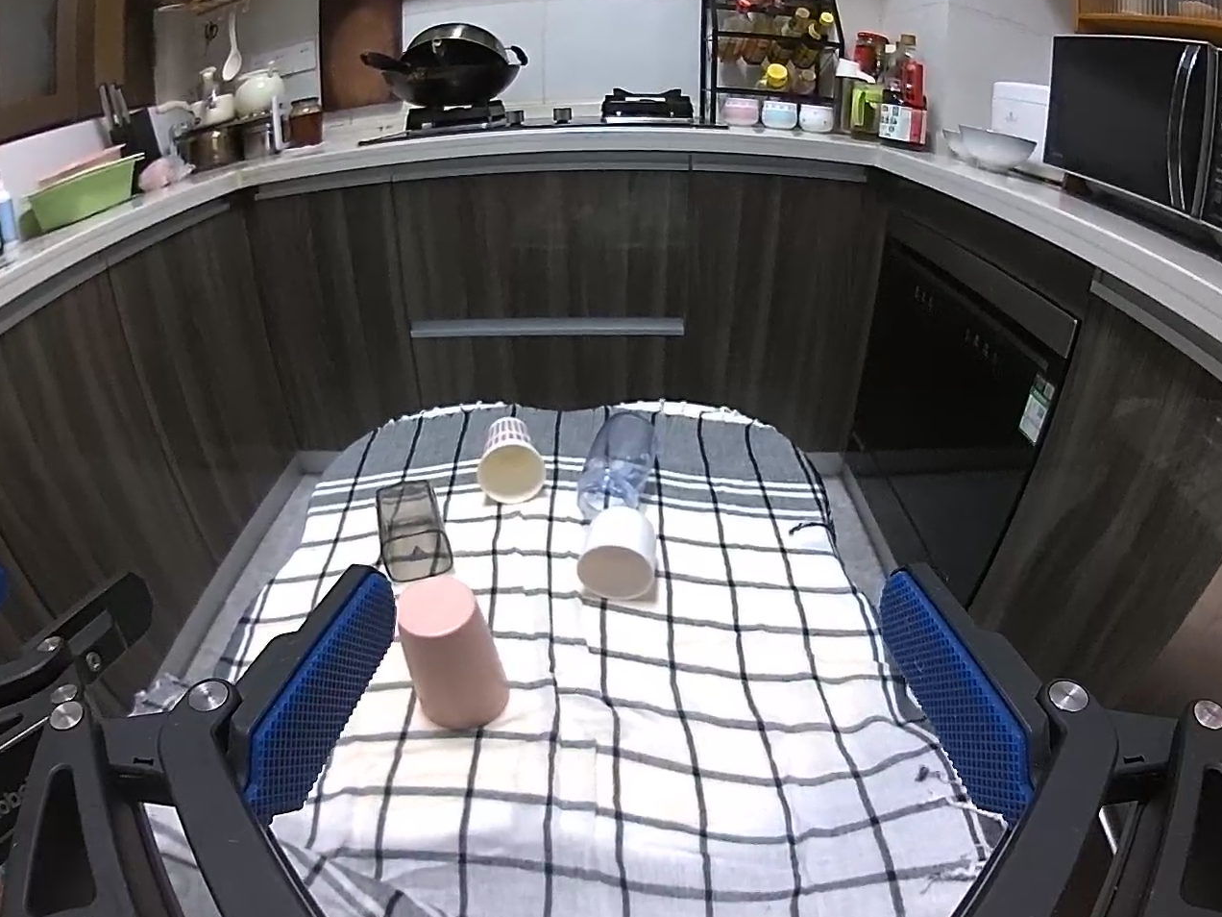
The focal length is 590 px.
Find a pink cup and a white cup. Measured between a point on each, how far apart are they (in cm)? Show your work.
Pink cup: pixel (449, 648), depth ≈ 35.3 cm
White cup: pixel (513, 470), depth ≈ 62.5 cm
Gap across the image ≈ 8.8 cm
Depth gap = 62.5 − 35.3 = 27.2 cm
Total distance = √(gap across the image² + depth gap²) = √(8.8² + 27.2²) = 28.6 cm
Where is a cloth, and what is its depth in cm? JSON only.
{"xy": [711, 787], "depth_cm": 34.7}
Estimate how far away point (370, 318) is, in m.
1.21
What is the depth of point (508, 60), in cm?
117.7
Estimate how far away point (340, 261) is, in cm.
113.8
